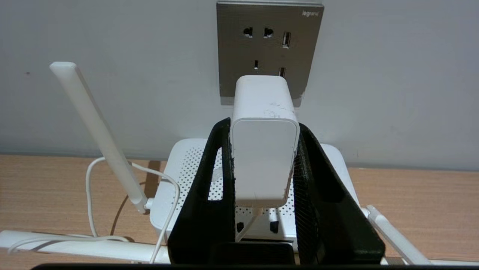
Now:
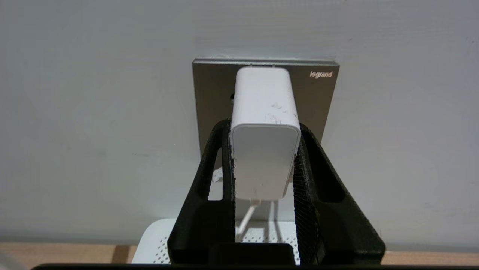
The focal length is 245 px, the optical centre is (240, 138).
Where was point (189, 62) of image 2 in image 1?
[214, 3]
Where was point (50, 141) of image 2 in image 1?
[105, 69]
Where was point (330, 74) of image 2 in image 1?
[317, 13]
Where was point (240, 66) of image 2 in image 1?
[252, 7]
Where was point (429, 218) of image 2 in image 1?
[394, 139]
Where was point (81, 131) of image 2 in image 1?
[129, 60]
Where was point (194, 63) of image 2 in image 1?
[217, 4]
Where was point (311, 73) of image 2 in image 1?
[303, 12]
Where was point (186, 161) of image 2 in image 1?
[207, 87]
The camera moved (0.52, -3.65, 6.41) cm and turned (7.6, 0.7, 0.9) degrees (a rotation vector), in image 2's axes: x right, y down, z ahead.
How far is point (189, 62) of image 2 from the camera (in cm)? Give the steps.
Same point in image 1: (214, 3)
Lens distortion: small
Without the rotation = (214, 3) rotated by (-7.6, -0.7, -0.9) degrees = (211, 43)
Shift in x = 211 - 189 = 22 px
Pixels from centre = 211 - 240 = -29 px
Depth = (focal length * move right - pixels from centre * move ahead) / shift = (245 * 0.52 - (-29) * 6.41) / 22 = (127.4 - (-185.89)) / 22 = 313.29 / 22 = 14.2 cm
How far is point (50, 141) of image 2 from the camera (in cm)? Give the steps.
Same point in image 1: (105, 69)
Lens distortion: small
Without the rotation = (105, 69) rotated by (-7.6, -0.7, -0.9) degrees = (104, 105)
Shift in x = 104 - 50 = 54 px
Pixels from centre = 104 - 240 = -136 px
Depth = (focal length * move right - pixels from centre * move ahead) / shift = (245 * 0.52 - (-136) * 6.41) / 54 = (127.4 - (-871.76)) / 54 = 999.16 / 54 = 18.5 cm
